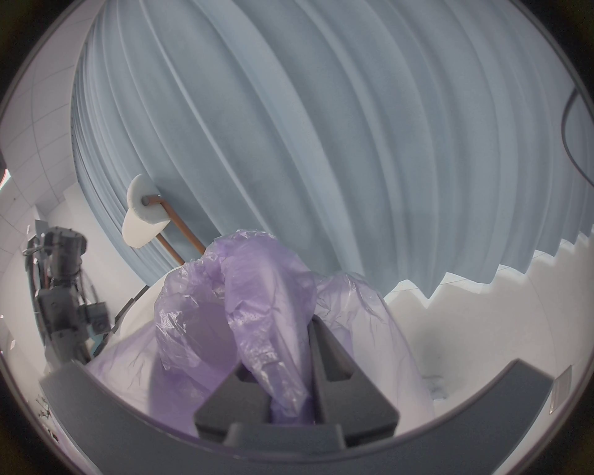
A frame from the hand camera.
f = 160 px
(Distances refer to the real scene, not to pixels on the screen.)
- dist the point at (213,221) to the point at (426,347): 75 cm.
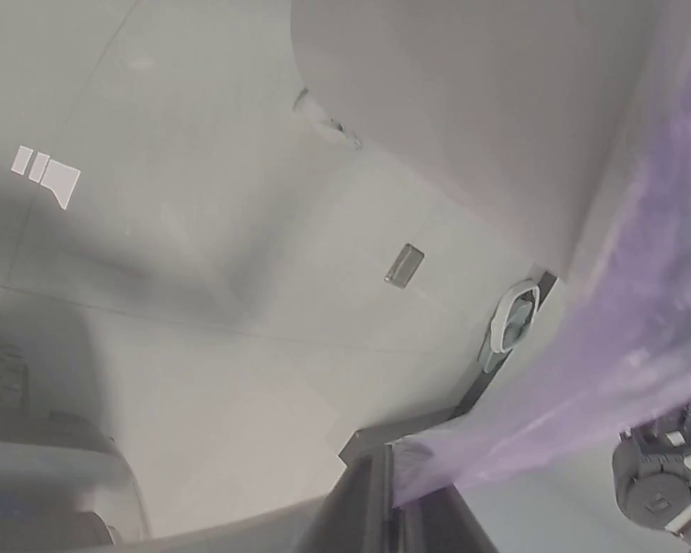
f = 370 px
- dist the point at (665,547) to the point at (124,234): 275 cm.
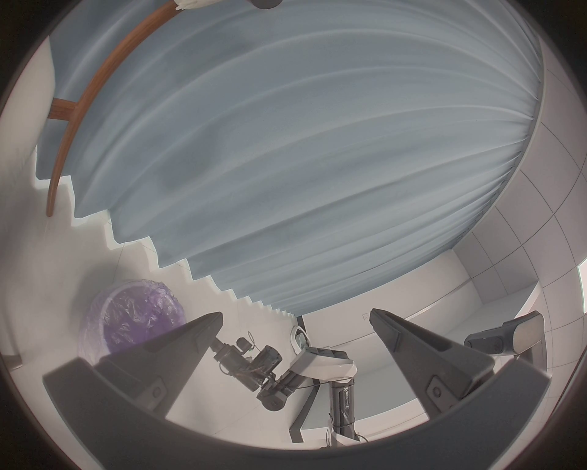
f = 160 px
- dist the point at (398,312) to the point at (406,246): 137 cm.
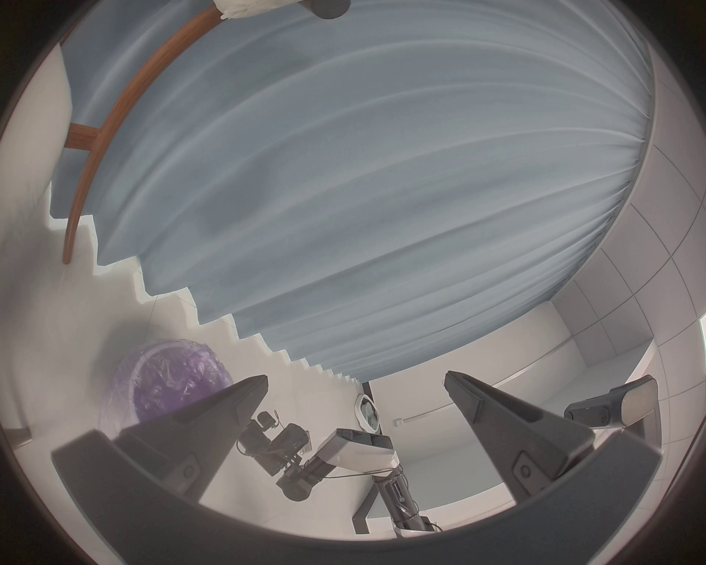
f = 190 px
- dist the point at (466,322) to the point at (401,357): 62 cm.
